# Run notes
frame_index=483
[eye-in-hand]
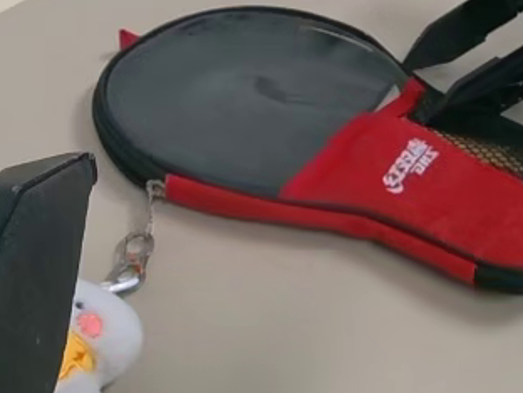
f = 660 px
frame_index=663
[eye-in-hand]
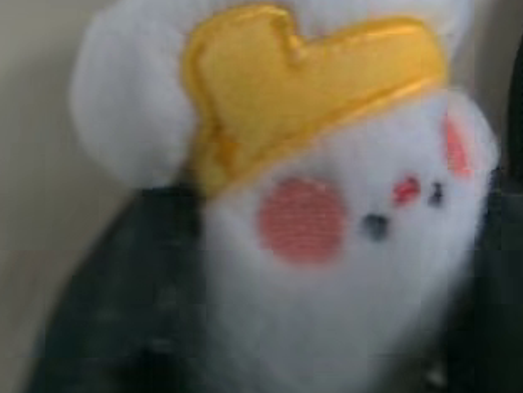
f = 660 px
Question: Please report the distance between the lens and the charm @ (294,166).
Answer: Approx. 0.072 metres

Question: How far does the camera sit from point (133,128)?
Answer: Approx. 0.080 metres

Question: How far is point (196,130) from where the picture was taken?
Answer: Approx. 0.076 metres

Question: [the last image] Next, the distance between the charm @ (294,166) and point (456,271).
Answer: Approx. 0.022 metres

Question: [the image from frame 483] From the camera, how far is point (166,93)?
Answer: Approx. 0.388 metres

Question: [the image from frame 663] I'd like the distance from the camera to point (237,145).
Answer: Approx. 0.075 metres

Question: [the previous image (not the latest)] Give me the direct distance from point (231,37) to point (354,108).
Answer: Approx. 0.111 metres

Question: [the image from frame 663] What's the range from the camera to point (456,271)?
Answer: Approx. 0.075 metres

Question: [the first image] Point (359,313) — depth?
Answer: Approx. 0.281 metres

